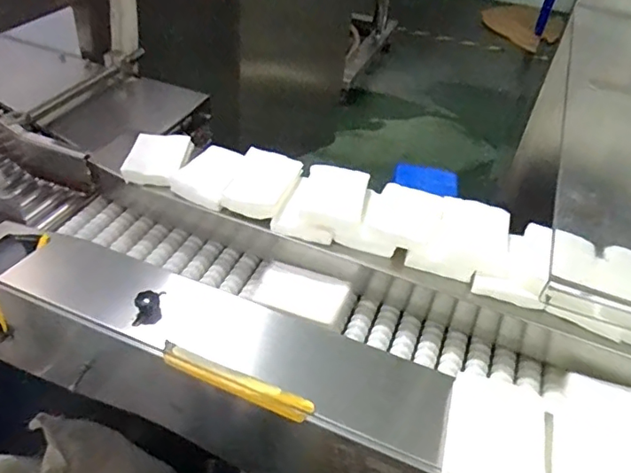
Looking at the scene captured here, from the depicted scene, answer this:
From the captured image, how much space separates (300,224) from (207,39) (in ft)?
3.569

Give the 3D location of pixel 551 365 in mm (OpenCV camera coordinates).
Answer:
(261, 143, 610)

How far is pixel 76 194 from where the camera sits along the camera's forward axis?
759mm

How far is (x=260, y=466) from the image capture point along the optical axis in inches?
35.01

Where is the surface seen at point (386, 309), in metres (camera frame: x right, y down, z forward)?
(0.085, 0.088, 0.646)

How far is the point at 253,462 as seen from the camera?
889 mm

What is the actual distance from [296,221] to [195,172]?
0.548ft

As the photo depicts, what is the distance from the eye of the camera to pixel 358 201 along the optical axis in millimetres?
643

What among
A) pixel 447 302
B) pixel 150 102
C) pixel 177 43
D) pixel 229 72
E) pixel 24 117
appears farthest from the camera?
pixel 229 72

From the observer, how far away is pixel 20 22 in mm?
922

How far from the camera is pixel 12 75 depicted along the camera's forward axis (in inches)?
39.31

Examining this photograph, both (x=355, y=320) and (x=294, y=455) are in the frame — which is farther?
(x=294, y=455)

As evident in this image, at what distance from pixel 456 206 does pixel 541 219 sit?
98mm

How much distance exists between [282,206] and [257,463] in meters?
0.492

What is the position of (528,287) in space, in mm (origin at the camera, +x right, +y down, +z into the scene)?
(221, 53, 570)

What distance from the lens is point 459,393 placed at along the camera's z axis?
0.478 meters

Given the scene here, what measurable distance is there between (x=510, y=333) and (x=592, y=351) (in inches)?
3.43

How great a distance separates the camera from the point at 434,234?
2.052 feet

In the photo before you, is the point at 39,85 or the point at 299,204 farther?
the point at 39,85

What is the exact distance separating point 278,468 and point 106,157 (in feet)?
1.877

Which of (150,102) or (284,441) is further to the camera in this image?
(150,102)

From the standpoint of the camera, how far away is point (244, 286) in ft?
2.146

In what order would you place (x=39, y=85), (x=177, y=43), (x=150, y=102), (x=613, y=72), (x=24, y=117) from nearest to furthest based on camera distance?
(x=613, y=72) → (x=24, y=117) → (x=150, y=102) → (x=39, y=85) → (x=177, y=43)
